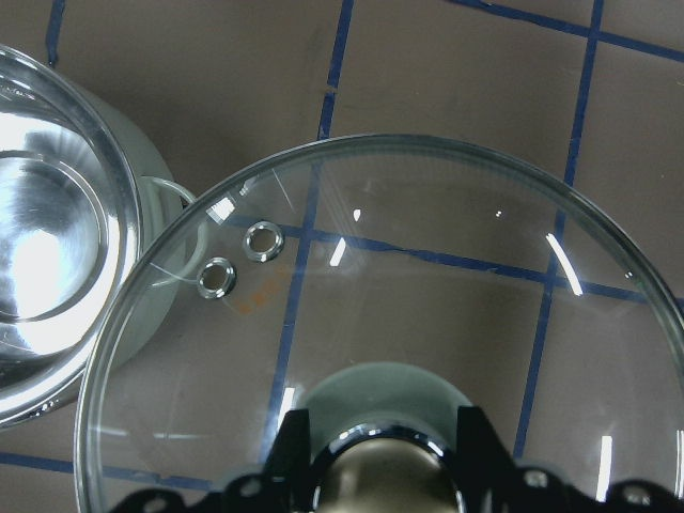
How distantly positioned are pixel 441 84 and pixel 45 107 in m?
0.324

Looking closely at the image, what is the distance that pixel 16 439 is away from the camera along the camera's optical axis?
42.5cm

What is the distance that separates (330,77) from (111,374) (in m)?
0.333

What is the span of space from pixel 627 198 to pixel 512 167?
1.143ft

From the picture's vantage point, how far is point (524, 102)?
46.6 centimetres

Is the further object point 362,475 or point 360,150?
point 360,150

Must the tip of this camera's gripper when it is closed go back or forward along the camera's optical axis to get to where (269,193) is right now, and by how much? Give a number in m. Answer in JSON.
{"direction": "forward", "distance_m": 0.057}

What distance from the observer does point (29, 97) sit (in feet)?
1.104

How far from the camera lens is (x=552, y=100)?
1.538ft

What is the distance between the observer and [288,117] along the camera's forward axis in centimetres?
44.4

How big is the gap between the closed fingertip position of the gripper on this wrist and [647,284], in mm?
117

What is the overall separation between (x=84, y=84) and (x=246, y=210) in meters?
0.300

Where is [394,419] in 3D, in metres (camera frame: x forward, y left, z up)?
(0.139, -0.014, -0.045)

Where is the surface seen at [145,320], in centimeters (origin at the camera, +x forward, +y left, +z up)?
(21.9, 8.8, -2.8)

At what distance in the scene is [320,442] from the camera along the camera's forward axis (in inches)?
5.66

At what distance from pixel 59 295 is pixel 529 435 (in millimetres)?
430

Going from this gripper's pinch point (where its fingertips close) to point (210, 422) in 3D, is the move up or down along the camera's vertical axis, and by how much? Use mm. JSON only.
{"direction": "down", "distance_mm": 72}

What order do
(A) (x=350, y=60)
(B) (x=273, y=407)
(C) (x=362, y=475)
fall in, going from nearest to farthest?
(C) (x=362, y=475) → (B) (x=273, y=407) → (A) (x=350, y=60)

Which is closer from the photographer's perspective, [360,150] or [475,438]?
[475,438]

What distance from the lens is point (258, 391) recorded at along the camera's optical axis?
41.3 cm

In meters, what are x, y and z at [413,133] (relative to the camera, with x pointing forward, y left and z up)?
(0.457, -0.063, 0.114)

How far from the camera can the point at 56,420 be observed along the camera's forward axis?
429 millimetres

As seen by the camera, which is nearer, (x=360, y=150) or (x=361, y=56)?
(x=360, y=150)

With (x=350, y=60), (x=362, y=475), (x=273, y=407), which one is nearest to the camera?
(x=362, y=475)

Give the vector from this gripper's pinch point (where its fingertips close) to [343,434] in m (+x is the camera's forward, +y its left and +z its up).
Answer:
(-0.024, 0.012, 0.009)

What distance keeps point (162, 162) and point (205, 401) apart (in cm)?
19.5

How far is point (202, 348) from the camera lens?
39.4 cm
